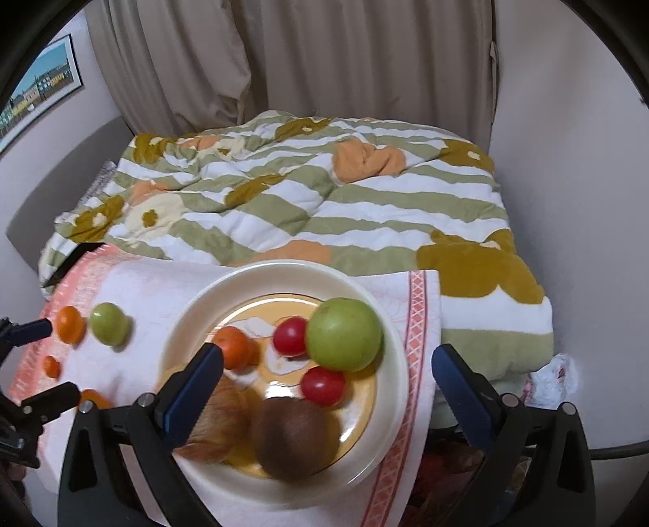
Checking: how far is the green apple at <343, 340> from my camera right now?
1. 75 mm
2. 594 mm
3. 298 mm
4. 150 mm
4. 150 mm
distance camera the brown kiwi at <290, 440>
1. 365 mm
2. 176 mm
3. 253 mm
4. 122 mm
4. 122 mm
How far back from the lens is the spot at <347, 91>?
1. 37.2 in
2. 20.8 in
1. 37.2 in
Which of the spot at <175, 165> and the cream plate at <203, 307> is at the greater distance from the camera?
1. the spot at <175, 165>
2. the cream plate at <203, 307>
1. the spot at <175, 165>
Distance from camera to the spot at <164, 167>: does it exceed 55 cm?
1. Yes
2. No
1. Yes
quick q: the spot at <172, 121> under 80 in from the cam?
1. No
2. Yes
2. Yes
